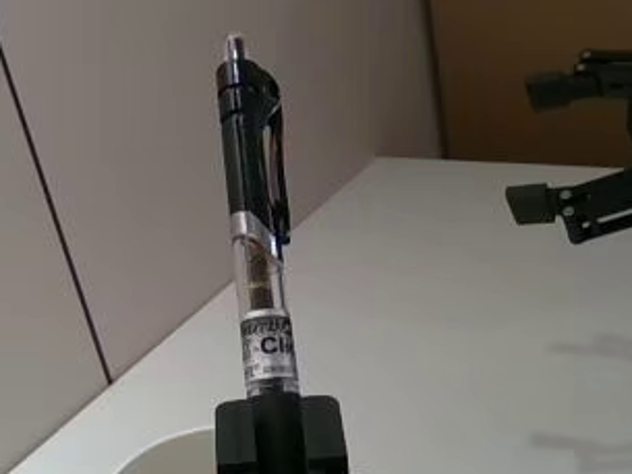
[INFO] the surface at column 481, row 323 camera distance: 62 cm
[INFO] the surface at column 502, row 158 camera distance: 102 cm
[INFO] the surface at column 293, row 116 camera distance: 78 cm
[INFO] the surface at column 40, row 359 camera distance: 56 cm
